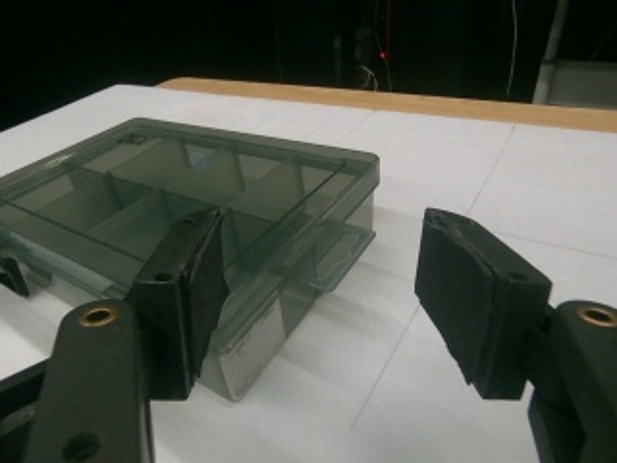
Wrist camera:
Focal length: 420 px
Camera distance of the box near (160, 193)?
22.0 cm

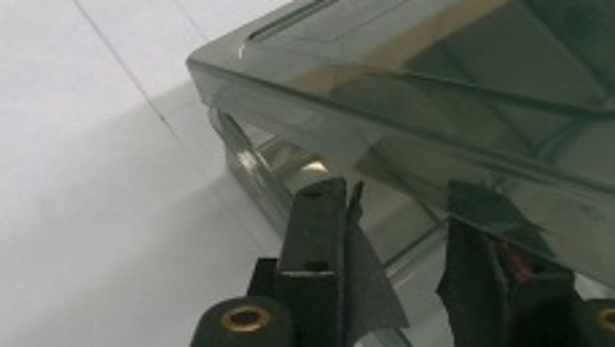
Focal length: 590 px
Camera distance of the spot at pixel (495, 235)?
9.0 cm

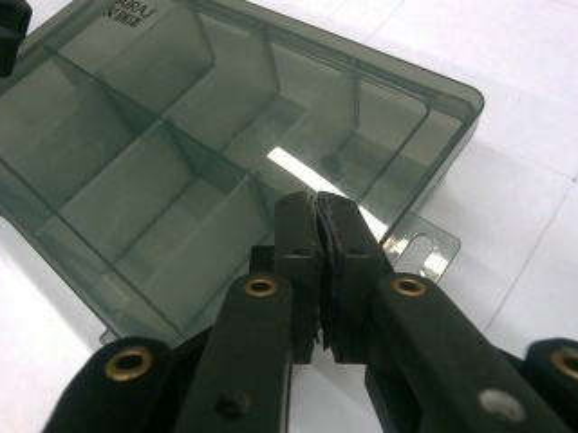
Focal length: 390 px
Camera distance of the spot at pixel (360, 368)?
13.9 cm

